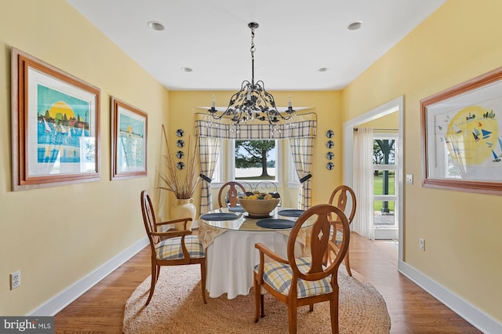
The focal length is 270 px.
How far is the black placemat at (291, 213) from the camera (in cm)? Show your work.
Endpoints: (277, 212), (303, 213)
True size ~ 27.2 cm
Size in the image = sqrt((303 - 277)**2 + (213 - 212)**2) = 26 px
Distance = focal length * true size / size in the image = 270 * 27.2 / 26 = 282.5 cm
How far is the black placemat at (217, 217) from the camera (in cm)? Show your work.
Endpoints: (200, 217), (239, 217)
True size ~ 38.7 cm
Size in the image = 239 - 200 = 39 px
Distance = focal length * true size / size in the image = 270 * 38.7 / 39 = 267.9 cm
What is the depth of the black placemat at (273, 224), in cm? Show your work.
Endpoints: (256, 223), (294, 223)
True size ~ 33.7 cm
Size in the image = 294 - 256 = 38 px
Distance = focal length * true size / size in the image = 270 * 33.7 / 38 = 239.4 cm
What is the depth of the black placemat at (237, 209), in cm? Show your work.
Endpoints: (228, 209), (245, 210)
True size ~ 19.8 cm
Size in the image = sqrt((245 - 228)**2 + (210 - 209)**2) = 17 px
Distance = focal length * true size / size in the image = 270 * 19.8 / 17 = 314.5 cm
